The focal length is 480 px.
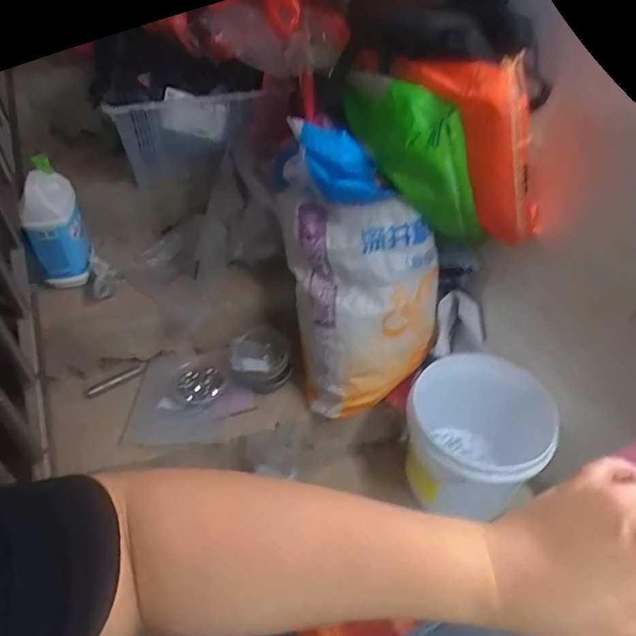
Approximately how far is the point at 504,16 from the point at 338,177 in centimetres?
34.0

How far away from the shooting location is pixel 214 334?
1.217m

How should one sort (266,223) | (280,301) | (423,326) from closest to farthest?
(423,326)
(266,223)
(280,301)

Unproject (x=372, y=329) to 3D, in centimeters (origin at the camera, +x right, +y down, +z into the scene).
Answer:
(10.6, 2.3, 93.2)

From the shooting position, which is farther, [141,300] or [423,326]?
[141,300]

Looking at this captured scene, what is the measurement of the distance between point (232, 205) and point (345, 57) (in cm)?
42.0

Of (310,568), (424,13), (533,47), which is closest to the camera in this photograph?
(310,568)

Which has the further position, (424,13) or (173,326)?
(173,326)

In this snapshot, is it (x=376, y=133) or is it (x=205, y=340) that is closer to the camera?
(x=376, y=133)

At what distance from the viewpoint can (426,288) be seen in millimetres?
921

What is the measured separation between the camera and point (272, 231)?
1050 mm

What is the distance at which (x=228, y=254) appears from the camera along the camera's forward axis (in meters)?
1.111

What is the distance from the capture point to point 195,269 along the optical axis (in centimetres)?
112.8

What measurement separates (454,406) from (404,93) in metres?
0.726

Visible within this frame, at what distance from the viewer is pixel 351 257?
886mm

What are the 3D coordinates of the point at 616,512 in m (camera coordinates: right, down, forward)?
(0.148, 0.096, 0.237)

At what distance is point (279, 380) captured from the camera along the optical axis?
106.6 cm

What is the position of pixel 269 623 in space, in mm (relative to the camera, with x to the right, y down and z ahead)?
(-26, 164, 257)

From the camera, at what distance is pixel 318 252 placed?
0.899 meters

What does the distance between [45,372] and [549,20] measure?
4.007 feet

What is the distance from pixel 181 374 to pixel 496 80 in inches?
33.30

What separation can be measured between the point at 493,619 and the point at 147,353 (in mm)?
1065

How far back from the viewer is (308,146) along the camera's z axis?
772 mm
